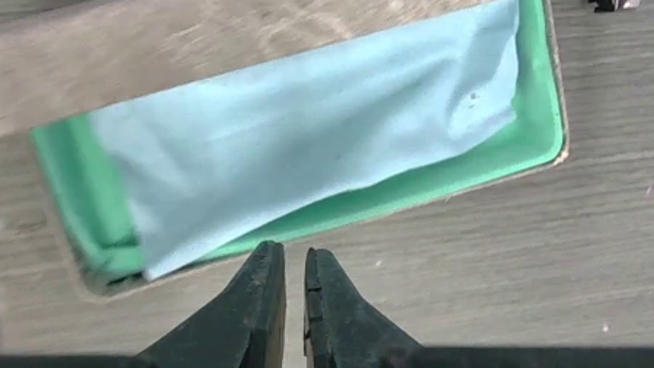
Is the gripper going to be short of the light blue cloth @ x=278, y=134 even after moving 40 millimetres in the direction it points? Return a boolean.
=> True
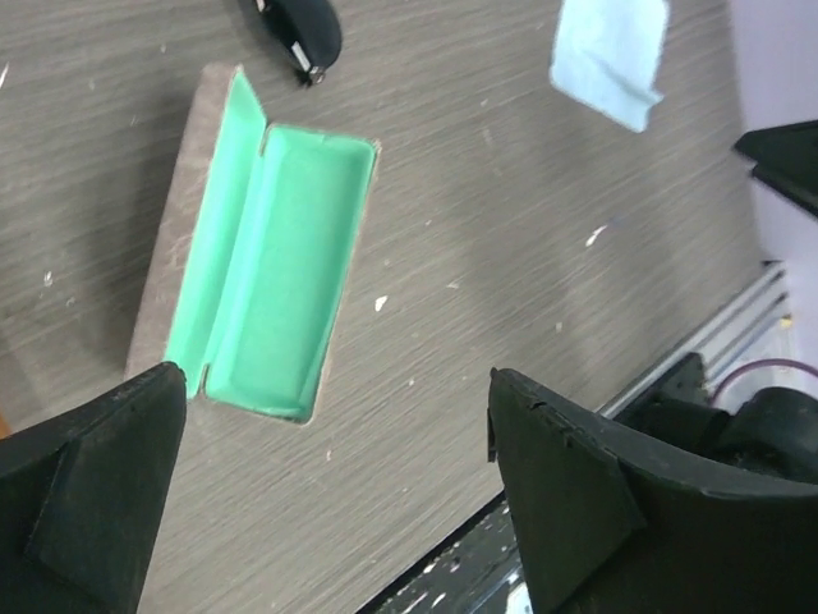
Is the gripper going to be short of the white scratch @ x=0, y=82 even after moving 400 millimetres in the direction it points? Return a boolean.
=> False
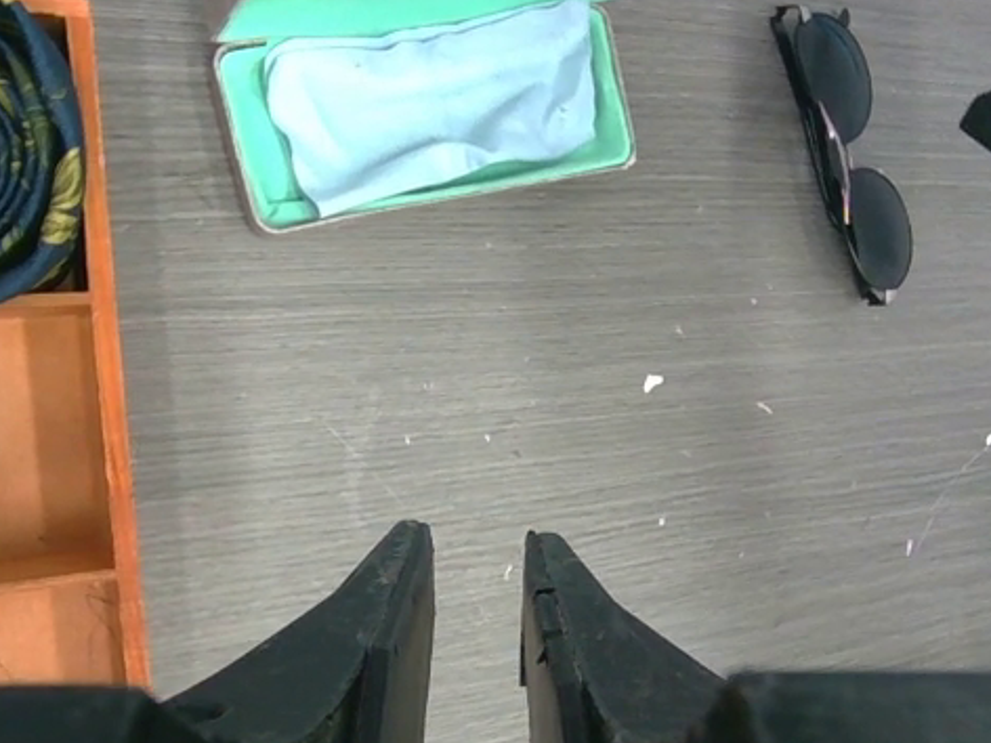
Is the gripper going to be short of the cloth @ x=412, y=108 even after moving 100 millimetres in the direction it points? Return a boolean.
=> True
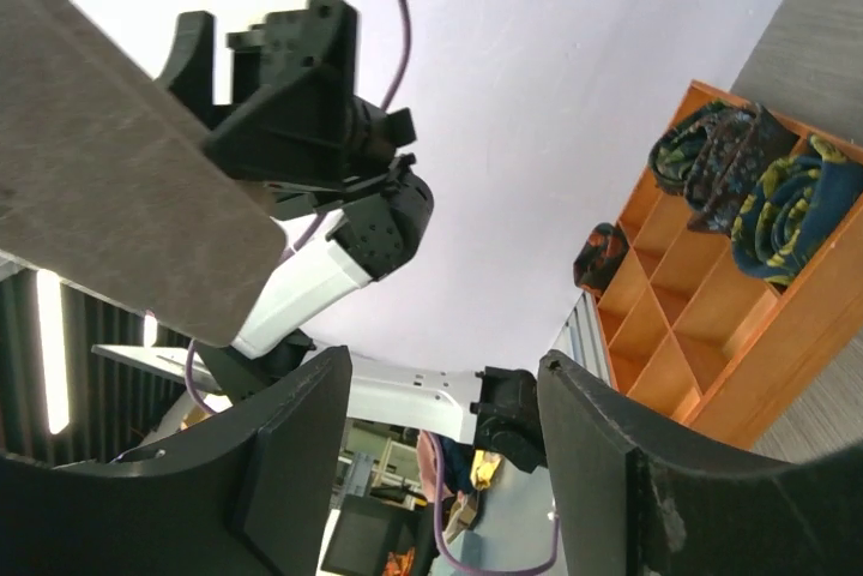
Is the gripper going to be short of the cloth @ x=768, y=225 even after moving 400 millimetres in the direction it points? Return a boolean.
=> False
